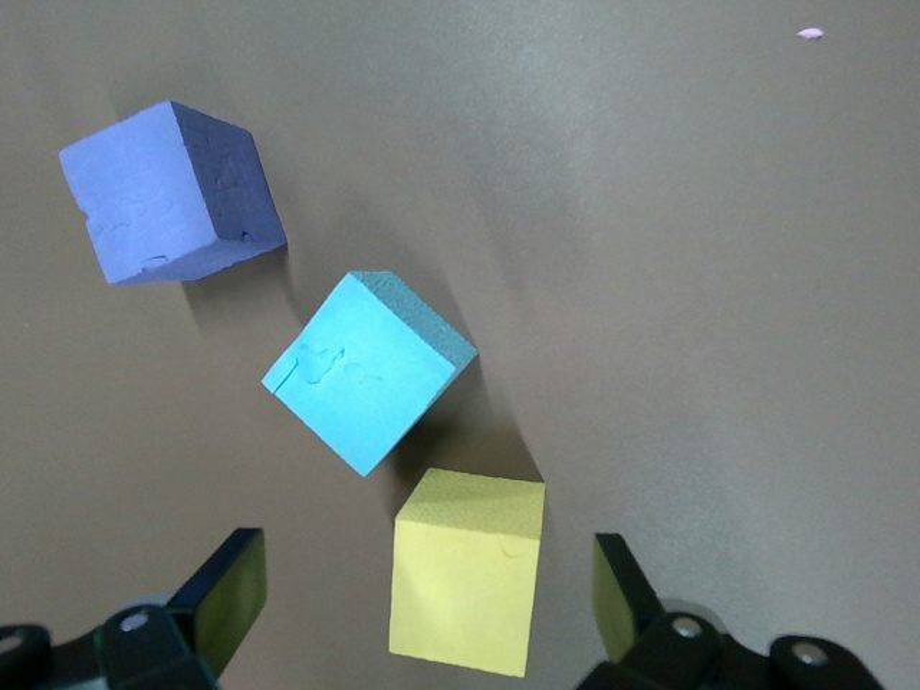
1. A vertical line sweeps across the photo from left to right. Which does it reach last, the yellow block @ <467, 528> or the purple block @ <167, 183>?
the yellow block
2. In a left-right flipped copy of this image, is the gripper to the left or right of the purple block @ <167, 183>?
left
